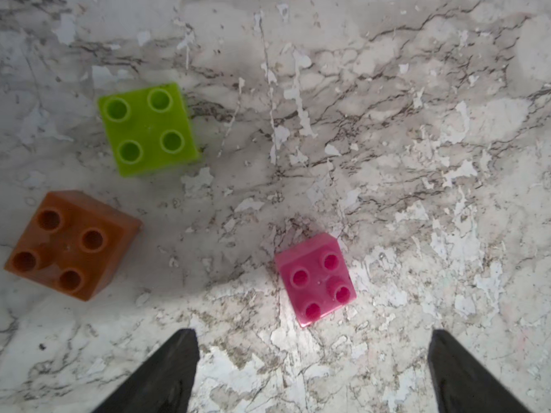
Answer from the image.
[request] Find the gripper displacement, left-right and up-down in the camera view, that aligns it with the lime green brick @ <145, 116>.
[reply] left 6.9 cm / up 5.8 cm
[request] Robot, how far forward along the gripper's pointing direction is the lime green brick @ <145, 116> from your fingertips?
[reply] about 5.5 cm
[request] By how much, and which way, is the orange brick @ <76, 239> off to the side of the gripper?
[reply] left 9.6 cm
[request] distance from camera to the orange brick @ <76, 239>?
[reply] about 11.5 cm
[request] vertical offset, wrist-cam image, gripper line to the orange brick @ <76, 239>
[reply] up 1.7 cm
